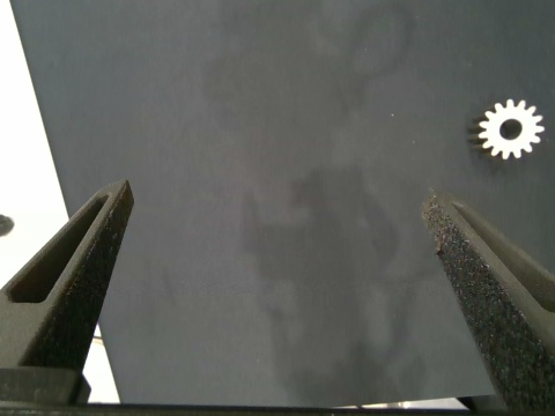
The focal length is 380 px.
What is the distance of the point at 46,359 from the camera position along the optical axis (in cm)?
6.7

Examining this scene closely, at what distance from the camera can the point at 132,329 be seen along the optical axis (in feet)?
1.23

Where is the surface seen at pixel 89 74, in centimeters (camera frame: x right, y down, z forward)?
(-18.0, -12.8, 34.4)

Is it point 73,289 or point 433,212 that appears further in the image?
point 433,212

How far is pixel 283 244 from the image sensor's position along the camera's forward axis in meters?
0.34

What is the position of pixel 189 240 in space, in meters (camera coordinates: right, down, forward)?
(-0.085, 0.032, 0.355)

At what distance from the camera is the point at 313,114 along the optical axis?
0.33 m

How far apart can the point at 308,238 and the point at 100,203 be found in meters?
0.25

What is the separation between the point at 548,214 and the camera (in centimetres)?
31.3

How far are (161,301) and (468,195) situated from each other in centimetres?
29.5

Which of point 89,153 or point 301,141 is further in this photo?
point 89,153

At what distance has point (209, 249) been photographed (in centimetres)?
35.4

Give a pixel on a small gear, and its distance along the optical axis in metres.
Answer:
(511, 128), 0.293 metres

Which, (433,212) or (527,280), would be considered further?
(433,212)

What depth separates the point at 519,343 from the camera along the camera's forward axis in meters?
0.08

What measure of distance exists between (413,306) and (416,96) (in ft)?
0.58

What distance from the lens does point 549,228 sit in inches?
12.38

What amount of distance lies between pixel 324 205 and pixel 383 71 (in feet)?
0.40
